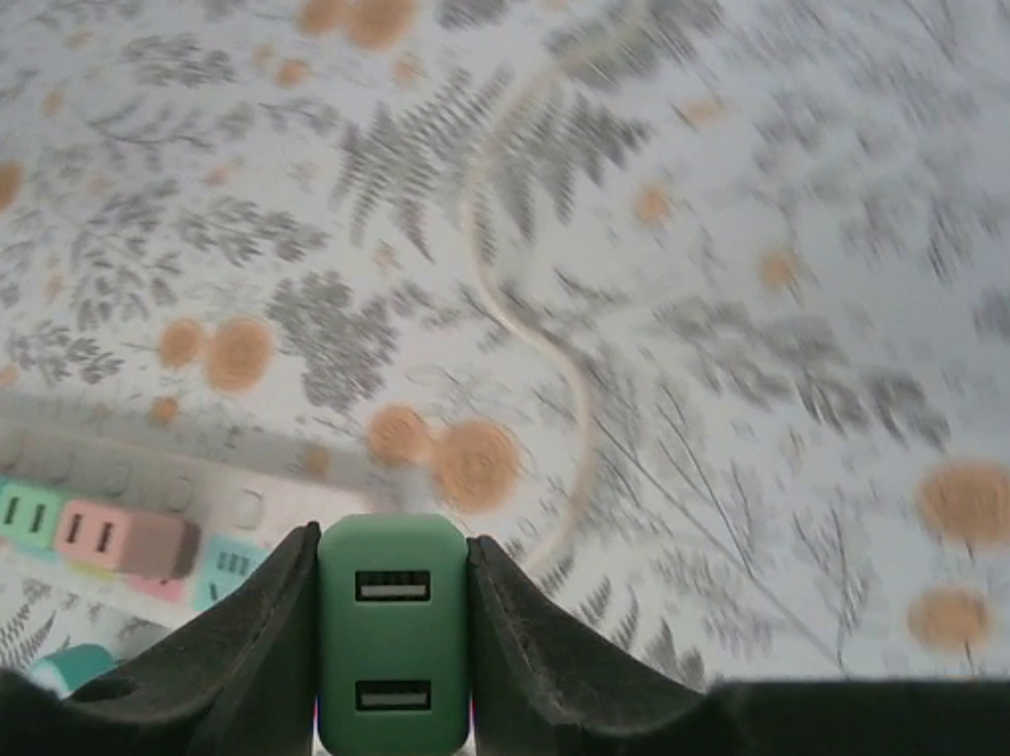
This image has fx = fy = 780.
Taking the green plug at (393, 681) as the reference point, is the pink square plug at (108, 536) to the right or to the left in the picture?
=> Left.
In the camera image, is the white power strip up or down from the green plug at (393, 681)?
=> Up.
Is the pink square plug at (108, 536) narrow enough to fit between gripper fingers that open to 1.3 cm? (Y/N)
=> N.
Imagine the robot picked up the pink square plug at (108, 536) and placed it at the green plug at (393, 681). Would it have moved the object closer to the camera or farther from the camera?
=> Closer.
